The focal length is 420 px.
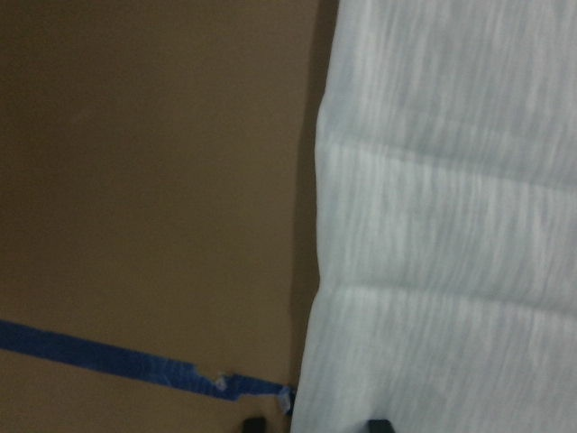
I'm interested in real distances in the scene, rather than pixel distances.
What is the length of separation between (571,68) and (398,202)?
7.0cm

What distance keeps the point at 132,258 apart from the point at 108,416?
0.06 metres

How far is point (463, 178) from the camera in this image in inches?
5.41

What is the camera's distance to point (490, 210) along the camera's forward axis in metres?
0.14

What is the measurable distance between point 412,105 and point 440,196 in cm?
3.1

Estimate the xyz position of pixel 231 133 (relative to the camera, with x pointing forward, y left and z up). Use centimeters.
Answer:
(13.4, 1.8, 2.7)

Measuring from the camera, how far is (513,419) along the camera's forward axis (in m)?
0.15

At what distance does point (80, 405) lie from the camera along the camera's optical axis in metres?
0.14

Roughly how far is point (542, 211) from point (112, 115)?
143mm

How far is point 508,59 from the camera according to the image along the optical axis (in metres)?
0.13

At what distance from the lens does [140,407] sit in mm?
141

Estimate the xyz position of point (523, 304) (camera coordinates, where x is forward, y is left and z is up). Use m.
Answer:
(0.143, -0.080, -0.029)

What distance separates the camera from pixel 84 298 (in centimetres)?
13.7

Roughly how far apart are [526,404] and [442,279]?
0.06 m

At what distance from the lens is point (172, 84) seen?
132mm

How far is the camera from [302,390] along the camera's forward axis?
142 mm

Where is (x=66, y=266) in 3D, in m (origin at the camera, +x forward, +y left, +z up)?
(0.136, 0.072, -0.015)

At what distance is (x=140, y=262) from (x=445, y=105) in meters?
0.11
